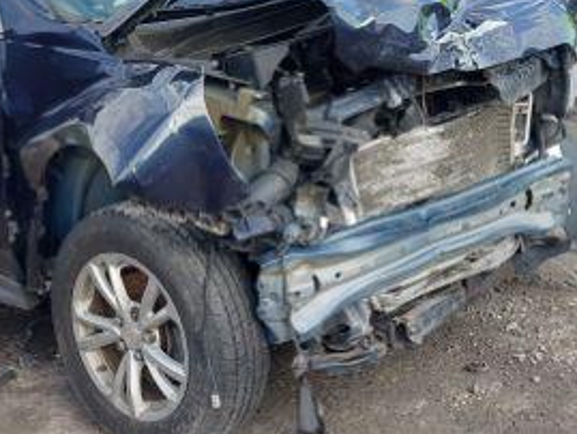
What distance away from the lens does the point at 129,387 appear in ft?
11.3

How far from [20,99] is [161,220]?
27.6 inches

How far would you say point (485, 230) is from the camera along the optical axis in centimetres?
373

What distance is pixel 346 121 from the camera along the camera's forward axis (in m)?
3.38

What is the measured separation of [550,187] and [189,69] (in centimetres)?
146

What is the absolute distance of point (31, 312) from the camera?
183 inches

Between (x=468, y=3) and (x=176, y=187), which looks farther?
(x=468, y=3)

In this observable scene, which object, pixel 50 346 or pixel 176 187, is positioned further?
pixel 50 346

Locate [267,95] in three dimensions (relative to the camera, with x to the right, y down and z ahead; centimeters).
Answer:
(-6, -35, 321)

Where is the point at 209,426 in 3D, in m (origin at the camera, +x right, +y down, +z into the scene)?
(-0.23, 0.61, 3.28)

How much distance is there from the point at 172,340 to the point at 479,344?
129 cm

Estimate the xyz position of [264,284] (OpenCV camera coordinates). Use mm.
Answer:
(-68, 188, 3154)

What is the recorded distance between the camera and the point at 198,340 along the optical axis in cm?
318

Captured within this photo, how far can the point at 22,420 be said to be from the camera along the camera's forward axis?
3752 millimetres

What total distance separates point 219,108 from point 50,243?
90 cm

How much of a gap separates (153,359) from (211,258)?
1.33ft

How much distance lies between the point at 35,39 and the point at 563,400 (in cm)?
205

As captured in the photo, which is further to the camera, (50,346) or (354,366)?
(50,346)

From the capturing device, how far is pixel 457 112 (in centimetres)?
368

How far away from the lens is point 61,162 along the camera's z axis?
3.57m

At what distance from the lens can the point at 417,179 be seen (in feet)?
11.6
